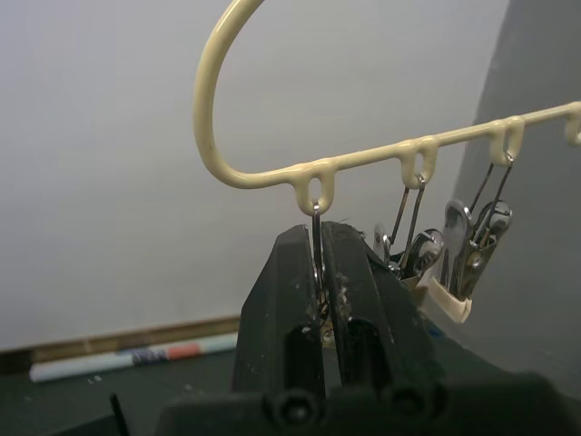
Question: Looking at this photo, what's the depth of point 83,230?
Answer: 63.7 centimeters

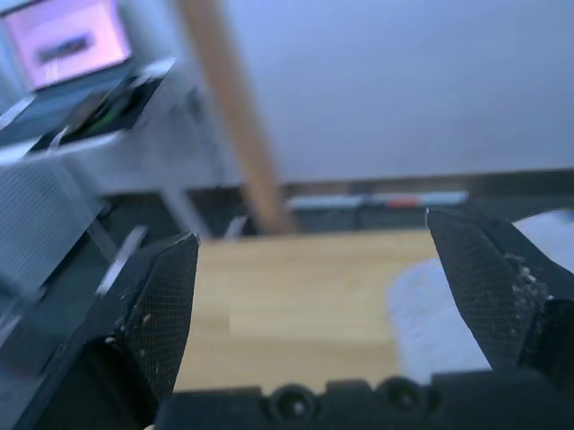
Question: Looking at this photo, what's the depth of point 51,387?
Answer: 6.2 centimeters

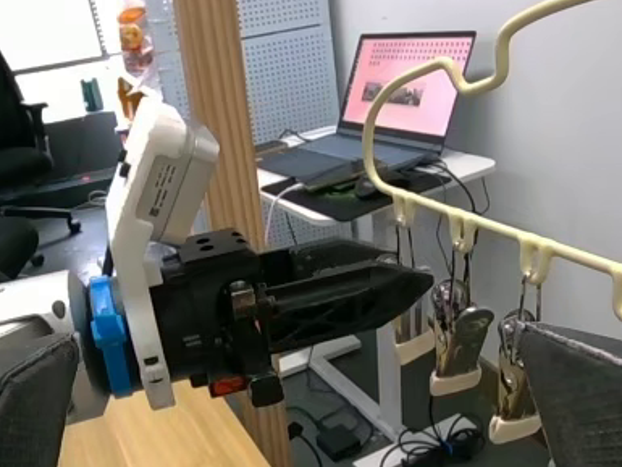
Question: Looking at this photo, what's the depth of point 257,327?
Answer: 25.1 centimeters

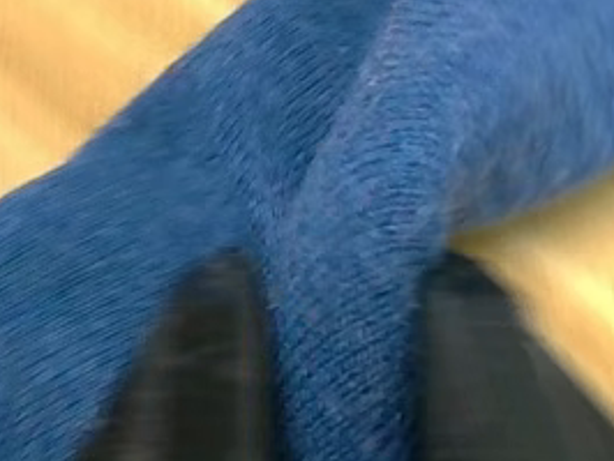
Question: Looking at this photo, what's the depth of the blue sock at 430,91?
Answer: 9.6 centimeters

